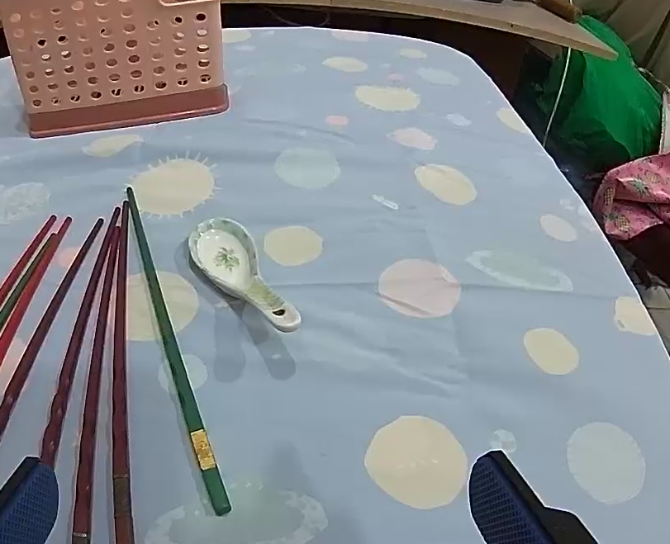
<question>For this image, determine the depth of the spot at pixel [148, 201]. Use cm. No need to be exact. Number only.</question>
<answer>33</answer>
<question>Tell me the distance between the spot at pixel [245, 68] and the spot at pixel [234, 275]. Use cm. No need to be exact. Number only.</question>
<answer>31</answer>
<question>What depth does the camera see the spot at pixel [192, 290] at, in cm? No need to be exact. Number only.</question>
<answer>28</answer>
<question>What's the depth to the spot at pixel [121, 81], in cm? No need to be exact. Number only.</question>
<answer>38</answer>
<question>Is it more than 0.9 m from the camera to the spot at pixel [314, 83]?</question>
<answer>Nope.</answer>
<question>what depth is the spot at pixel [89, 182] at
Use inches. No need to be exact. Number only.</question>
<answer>14</answer>
